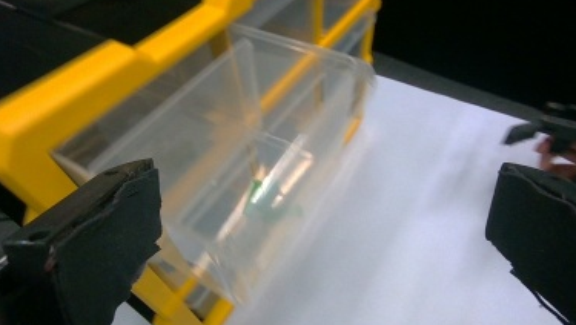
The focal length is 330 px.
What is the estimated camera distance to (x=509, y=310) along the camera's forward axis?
35.9 cm

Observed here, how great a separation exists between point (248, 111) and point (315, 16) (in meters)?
0.128

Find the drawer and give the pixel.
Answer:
(255, 213)

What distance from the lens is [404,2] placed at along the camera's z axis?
1.383m

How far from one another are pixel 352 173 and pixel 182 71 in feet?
1.112

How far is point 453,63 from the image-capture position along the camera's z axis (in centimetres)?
142.0

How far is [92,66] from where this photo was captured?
0.463 ft

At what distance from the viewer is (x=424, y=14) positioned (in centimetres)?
136.6

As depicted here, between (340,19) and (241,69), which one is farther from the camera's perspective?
(340,19)

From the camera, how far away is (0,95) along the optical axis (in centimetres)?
13.0

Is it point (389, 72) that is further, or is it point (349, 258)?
point (389, 72)

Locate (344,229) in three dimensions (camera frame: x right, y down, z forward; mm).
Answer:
(74, 87, 432)

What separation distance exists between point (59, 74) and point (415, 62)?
1.604 metres

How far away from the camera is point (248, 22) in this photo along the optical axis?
0.687 feet

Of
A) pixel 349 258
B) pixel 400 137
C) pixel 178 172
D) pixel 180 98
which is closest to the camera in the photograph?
pixel 180 98

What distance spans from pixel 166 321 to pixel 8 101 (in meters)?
0.198

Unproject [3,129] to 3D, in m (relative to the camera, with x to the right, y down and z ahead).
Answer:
(-0.101, -0.012, 0.119)

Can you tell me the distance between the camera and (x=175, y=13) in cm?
18.7
